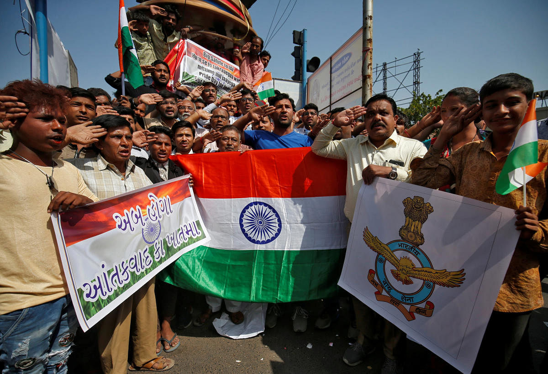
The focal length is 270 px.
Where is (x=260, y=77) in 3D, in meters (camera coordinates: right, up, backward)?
(-0.43, 3.45, -8.55)

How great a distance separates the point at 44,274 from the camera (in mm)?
1672

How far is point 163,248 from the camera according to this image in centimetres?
258

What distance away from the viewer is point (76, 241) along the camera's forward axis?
1.82m

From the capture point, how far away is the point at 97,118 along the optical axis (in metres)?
2.34

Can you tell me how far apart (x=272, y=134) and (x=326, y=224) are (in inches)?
55.1

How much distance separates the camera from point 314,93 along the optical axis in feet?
27.8

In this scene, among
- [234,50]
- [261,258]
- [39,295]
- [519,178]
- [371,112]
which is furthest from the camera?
[234,50]

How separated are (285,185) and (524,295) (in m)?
2.01

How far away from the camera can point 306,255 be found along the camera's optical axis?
9.43 feet

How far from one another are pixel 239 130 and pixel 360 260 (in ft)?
7.32

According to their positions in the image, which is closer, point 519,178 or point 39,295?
point 519,178

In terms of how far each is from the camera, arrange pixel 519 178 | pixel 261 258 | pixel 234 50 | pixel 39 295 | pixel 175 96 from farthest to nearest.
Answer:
pixel 234 50 > pixel 175 96 > pixel 261 258 > pixel 39 295 > pixel 519 178

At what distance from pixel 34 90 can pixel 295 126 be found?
455 centimetres

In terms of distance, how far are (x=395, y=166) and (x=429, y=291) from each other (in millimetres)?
986

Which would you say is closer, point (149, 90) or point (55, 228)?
point (55, 228)

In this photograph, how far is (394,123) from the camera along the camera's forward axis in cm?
244

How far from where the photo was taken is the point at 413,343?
9.01ft

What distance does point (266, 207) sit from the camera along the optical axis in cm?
297

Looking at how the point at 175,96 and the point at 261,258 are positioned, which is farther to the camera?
the point at 175,96

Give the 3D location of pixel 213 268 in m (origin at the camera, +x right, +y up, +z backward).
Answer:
(-0.67, -0.90, -2.97)

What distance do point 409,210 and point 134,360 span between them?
269cm

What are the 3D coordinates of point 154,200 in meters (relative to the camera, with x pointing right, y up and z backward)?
(-1.13, -0.12, -2.54)
